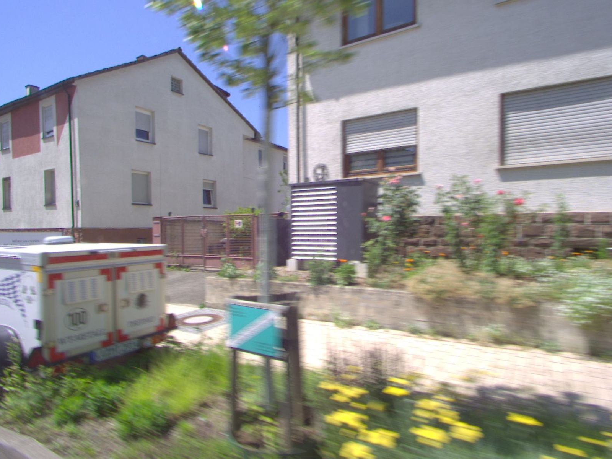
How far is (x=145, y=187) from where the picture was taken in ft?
57.3

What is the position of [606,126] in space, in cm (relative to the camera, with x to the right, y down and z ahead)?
(500, -165, 617)

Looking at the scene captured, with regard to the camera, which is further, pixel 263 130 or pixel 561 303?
pixel 561 303

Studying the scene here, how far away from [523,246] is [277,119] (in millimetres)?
5890

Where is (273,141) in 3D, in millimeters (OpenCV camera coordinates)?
(-218, -568, 2545)

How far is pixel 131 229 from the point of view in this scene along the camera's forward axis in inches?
655

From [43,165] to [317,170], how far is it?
13.9 meters

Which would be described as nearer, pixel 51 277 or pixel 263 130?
pixel 263 130

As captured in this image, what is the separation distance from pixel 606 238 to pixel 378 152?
4420mm

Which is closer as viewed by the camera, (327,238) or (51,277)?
(51,277)

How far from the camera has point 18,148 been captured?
17.9 m

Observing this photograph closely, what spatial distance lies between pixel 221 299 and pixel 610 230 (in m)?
6.67

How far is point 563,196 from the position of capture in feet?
17.0

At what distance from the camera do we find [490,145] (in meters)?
7.04

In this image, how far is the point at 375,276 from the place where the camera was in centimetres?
557

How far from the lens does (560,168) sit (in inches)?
253

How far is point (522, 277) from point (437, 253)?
1.76 m

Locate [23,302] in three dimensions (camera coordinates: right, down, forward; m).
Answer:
(-2.49, 0.62, 3.36)

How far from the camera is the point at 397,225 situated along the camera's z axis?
5.70 metres

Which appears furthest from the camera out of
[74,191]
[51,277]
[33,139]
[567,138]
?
[33,139]

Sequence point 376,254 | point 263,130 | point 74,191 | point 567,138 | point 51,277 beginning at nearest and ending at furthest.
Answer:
point 263,130 < point 51,277 < point 376,254 < point 567,138 < point 74,191

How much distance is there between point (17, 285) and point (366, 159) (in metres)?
6.86

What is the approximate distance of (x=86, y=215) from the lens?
1503cm
